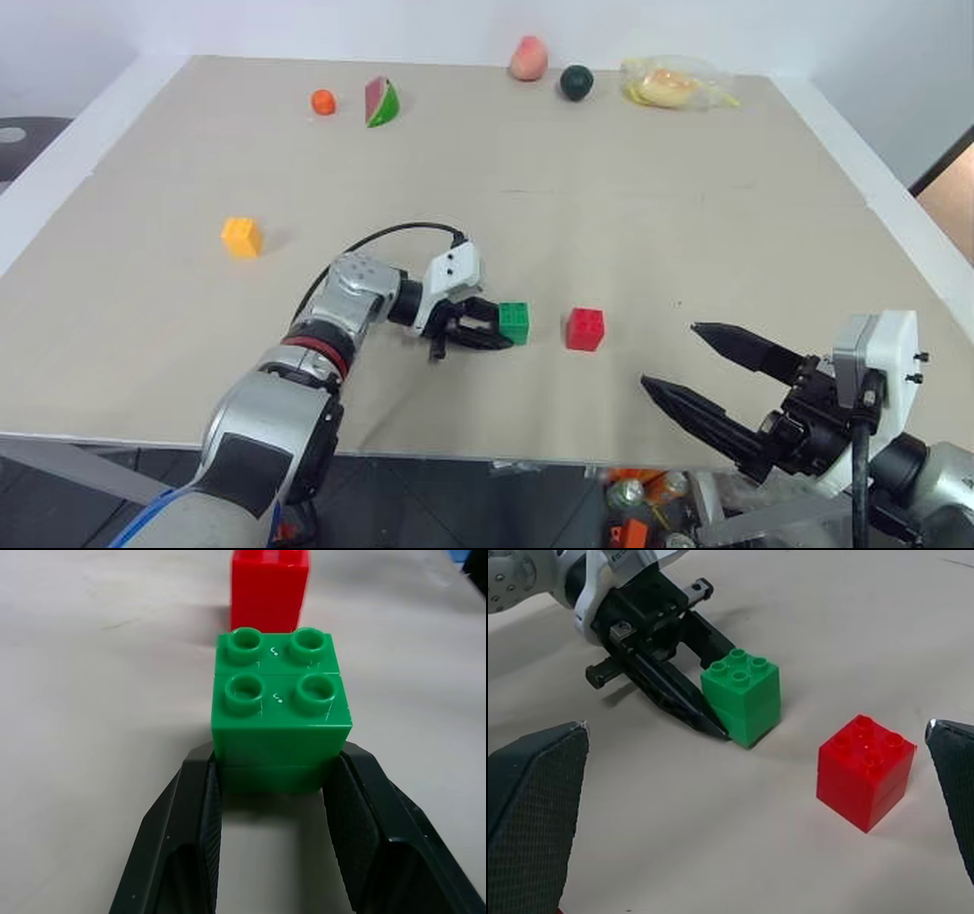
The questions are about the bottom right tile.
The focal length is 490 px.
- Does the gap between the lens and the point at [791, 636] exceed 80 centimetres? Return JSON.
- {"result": false}
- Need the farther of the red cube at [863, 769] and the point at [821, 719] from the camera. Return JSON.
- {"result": "point at [821, 719]"}
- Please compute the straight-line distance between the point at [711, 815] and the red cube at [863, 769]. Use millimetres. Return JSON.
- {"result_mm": 76}
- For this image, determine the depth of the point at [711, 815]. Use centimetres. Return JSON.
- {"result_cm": 24.3}
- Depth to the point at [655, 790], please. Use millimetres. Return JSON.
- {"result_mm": 256}
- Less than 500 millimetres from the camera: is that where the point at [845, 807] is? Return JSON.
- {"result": true}
